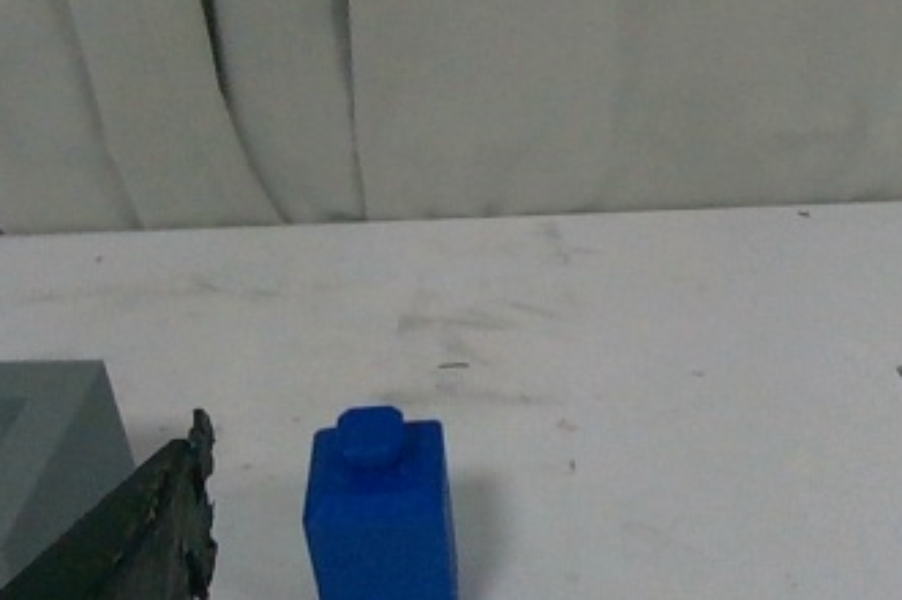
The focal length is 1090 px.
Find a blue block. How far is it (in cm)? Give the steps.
Pixel: (382, 541)
Endpoints: (308, 538), (451, 523)
Apparent size = √((451 − 308)² + (538 − 523)²) = 144 px
True size ≈ 4.6 cm
Depth = focal length × true size ÷ apparent size = 1090 × 4.6 ÷ 144 = 34.8 cm
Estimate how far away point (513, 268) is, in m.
0.58
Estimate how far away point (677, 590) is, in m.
0.40
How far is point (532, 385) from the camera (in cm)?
50.3
